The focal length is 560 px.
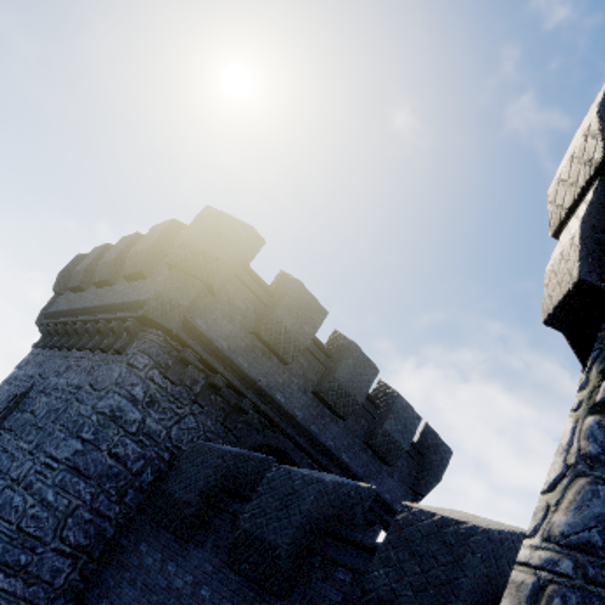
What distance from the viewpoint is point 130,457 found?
494 inches

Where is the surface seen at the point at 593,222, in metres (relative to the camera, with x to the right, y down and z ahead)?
(2.81, -0.75, 5.35)

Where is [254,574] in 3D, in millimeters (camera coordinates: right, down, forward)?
(-736, 4197, 8417)

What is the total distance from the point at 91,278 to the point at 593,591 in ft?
59.3

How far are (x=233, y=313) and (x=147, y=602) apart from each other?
6.51 m

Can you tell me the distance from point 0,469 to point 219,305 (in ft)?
21.1

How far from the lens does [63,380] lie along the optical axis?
1509 centimetres

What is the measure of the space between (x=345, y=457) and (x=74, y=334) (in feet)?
30.2

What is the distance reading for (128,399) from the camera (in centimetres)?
1260

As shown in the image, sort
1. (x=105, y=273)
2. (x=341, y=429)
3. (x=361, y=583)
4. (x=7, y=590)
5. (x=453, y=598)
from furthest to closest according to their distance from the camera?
(x=105, y=273) → (x=341, y=429) → (x=7, y=590) → (x=361, y=583) → (x=453, y=598)

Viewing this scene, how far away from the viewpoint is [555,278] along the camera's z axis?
5689mm

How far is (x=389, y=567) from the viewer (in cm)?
676

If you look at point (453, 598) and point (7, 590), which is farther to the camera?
point (7, 590)

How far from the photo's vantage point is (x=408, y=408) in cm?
1688

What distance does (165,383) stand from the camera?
1316cm

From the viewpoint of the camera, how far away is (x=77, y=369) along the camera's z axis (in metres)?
14.9

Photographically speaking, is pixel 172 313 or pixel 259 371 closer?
pixel 172 313

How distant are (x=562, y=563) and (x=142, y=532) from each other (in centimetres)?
995

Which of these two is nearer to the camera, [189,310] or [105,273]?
[189,310]

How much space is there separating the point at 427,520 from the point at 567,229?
12.7ft

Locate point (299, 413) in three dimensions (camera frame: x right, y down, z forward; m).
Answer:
(-0.06, 3.04, 14.94)

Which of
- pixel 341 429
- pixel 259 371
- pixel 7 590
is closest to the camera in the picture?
pixel 7 590

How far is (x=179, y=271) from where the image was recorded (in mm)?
13347
